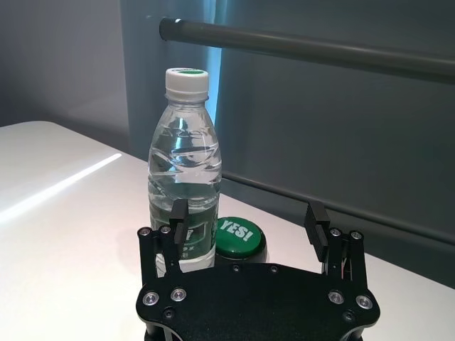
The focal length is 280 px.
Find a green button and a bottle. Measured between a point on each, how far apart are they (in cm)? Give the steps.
Green button: at (237, 234), depth ≈ 33.7 cm
Bottle: at (183, 156), depth ≈ 20.7 cm
Difference across the image ≈ 9.6 cm
Depth difference = 33.7 - 20.7 = 13.0 cm
Distance = √(difference across the image² + depth difference²) = √(9.6² + 13.0²) = 16.2 cm
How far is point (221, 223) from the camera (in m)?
0.353
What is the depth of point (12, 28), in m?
0.641
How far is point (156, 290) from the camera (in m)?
0.105
